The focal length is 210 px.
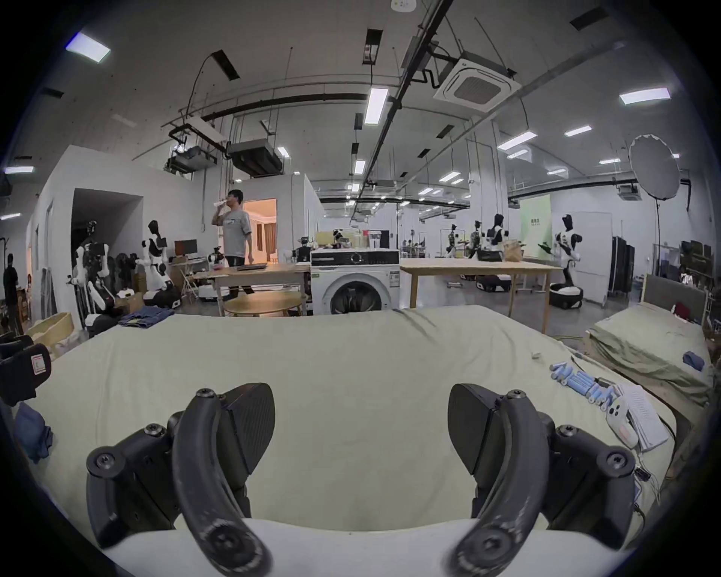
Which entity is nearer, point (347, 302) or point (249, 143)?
point (347, 302)

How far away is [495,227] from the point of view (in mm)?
3590

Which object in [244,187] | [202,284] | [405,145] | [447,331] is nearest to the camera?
[447,331]

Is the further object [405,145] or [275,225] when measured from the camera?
[405,145]

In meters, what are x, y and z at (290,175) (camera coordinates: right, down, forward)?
(-2.084, -3.389, 5.606)

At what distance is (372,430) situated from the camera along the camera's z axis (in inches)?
12.59

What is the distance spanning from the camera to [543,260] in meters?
3.312

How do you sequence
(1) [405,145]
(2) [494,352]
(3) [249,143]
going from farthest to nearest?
(1) [405,145]
(3) [249,143]
(2) [494,352]

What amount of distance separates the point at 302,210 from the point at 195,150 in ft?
11.643

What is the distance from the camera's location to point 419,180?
791.8cm

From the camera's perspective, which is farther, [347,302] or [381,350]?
[347,302]

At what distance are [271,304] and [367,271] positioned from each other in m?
0.860

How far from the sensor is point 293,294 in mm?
1969

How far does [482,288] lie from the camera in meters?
3.841

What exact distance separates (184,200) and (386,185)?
23.226ft

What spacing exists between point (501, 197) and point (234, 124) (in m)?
8.346

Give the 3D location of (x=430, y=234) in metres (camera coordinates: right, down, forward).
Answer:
(2.559, -1.973, 7.336)

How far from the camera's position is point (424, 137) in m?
6.815

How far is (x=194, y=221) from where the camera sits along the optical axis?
15.130 feet

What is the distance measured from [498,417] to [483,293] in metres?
4.343

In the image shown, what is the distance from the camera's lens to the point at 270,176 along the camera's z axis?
5.496 meters

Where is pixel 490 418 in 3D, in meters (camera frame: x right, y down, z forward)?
(0.054, 0.054, 0.067)

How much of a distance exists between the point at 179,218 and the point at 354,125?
20.505 feet
